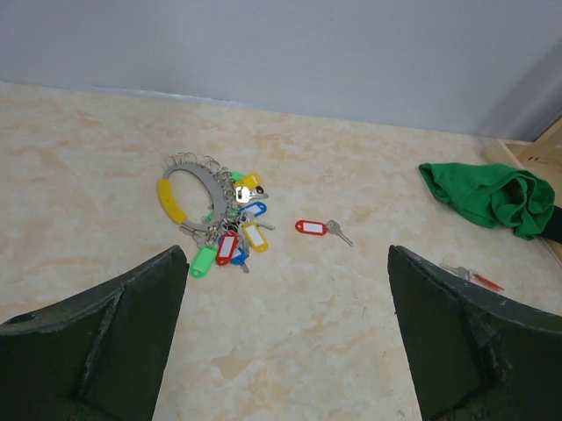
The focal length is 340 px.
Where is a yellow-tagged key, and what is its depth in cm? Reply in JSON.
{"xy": [252, 232], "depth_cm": 47.9}
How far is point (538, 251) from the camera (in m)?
0.630
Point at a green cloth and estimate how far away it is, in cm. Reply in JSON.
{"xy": [493, 195], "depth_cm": 60.5}
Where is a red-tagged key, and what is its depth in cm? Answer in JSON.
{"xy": [305, 227], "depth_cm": 51.1}
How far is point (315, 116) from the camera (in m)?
0.708
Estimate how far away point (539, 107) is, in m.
0.815
